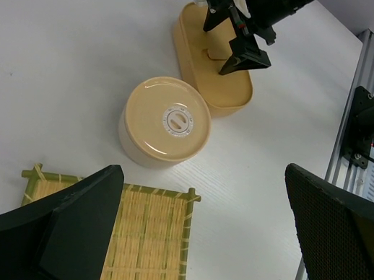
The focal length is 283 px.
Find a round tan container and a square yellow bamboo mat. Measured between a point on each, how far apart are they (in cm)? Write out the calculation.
Round tan container: at (165, 119), depth ≈ 36.4 cm
Square yellow bamboo mat: at (138, 243), depth ≈ 36.5 cm
Difference in the image plane ≈ 16.5 cm
Depth difference = 36.5 - 36.4 = 0.1 cm
Total distance = sqrt(difference in the image plane^2 + depth difference^2) = sqrt(16.5^2 + 0.1^2) = 16.5 cm
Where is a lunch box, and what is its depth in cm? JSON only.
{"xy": [210, 77], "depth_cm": 43.8}
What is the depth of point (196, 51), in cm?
44.0
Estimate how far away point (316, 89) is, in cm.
60.6
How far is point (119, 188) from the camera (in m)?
0.148
